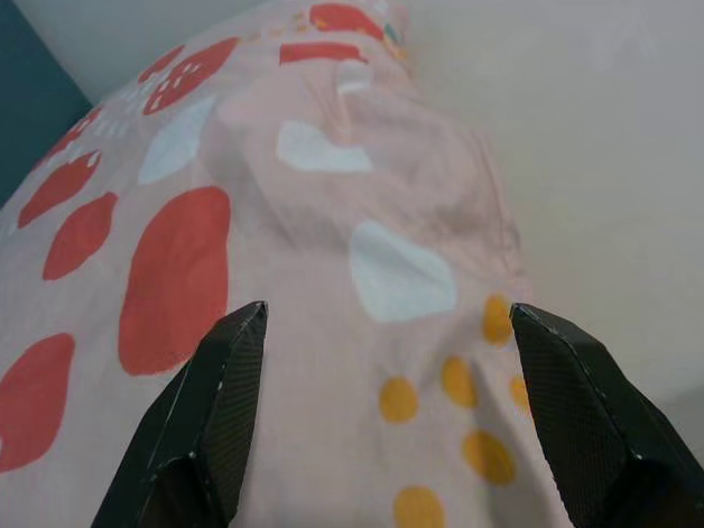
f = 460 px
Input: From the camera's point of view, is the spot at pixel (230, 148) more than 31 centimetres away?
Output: No
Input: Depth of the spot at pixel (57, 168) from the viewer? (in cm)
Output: 29.2 centimetres.
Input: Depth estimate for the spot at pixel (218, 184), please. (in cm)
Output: The camera is 19.9 centimetres from the spot at pixel (218, 184).
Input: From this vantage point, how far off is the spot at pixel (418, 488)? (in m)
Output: It's 0.122 metres away.
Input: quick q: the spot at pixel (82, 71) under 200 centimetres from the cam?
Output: Yes
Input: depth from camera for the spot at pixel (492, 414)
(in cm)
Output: It's roughly 13.8 centimetres from the lens.
